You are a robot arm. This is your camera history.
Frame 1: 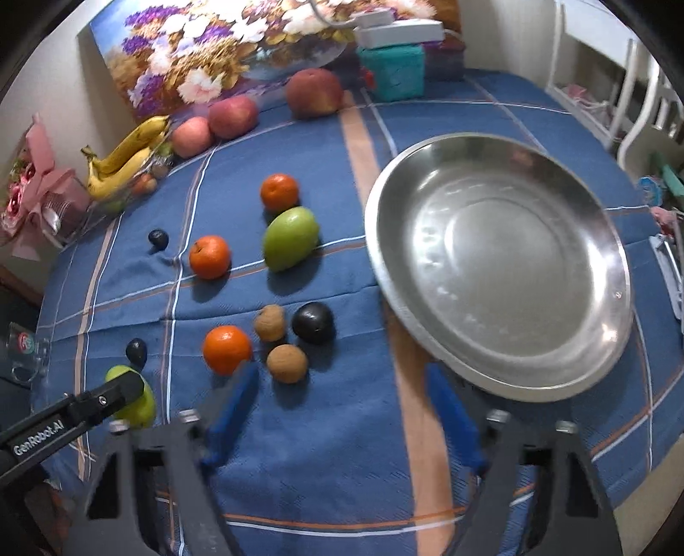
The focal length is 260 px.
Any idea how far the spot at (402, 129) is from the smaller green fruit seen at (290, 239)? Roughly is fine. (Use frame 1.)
approximately 19 centimeters
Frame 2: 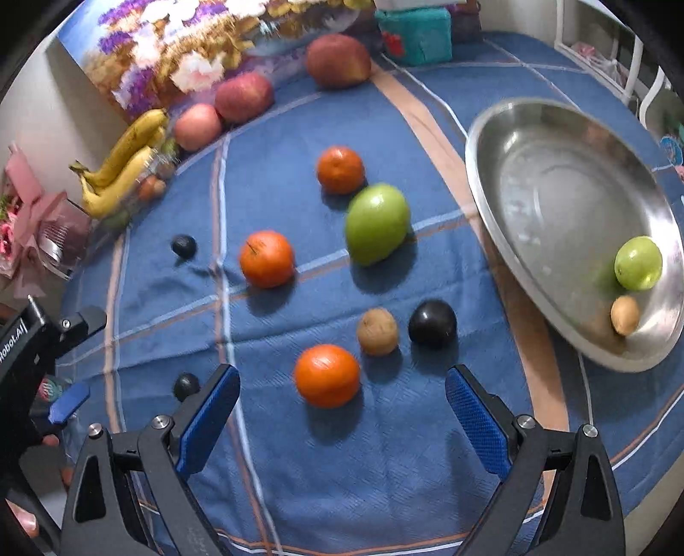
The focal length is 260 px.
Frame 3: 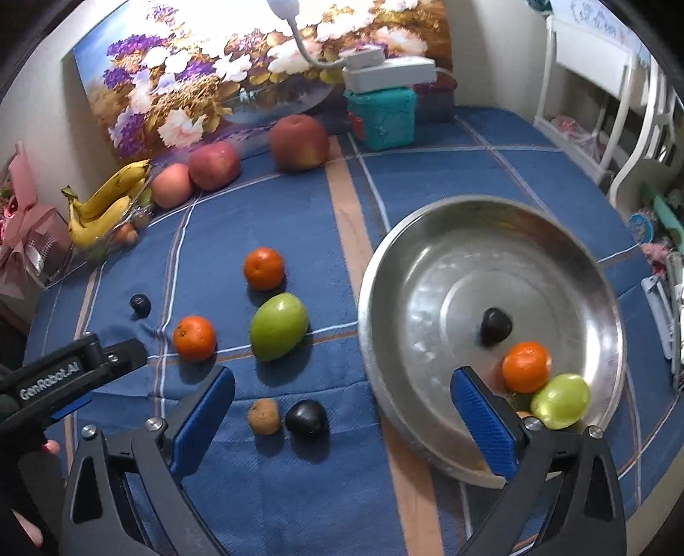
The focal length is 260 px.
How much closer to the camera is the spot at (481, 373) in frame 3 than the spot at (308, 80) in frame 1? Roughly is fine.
8 centimeters
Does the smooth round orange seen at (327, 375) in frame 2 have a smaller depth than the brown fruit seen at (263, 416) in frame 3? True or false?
true
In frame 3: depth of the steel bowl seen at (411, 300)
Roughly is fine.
approximately 20 centimeters
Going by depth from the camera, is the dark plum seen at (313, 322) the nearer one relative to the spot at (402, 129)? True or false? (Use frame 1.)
true
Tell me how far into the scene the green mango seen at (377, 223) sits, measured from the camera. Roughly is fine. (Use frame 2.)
approximately 15 centimeters
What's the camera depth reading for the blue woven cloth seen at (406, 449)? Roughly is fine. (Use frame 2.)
approximately 13 centimeters
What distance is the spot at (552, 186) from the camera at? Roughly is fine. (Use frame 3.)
approximately 25 centimeters
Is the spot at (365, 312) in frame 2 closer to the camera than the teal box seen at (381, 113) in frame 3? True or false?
true
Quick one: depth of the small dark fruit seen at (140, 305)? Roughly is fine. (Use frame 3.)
approximately 23 centimeters
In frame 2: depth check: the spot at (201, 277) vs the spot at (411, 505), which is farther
the spot at (201, 277)
